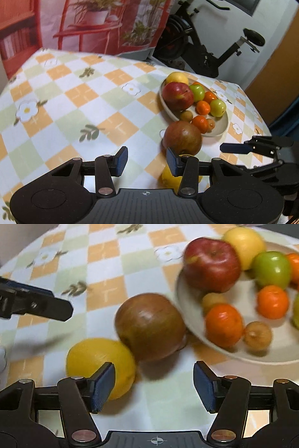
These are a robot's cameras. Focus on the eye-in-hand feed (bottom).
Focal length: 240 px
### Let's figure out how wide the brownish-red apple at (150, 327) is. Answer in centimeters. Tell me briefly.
Close to 5.5cm.

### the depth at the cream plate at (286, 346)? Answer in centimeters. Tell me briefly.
Roughly 20.8cm.

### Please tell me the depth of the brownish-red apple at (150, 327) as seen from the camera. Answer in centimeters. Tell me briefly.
I'd estimate 19.2cm.

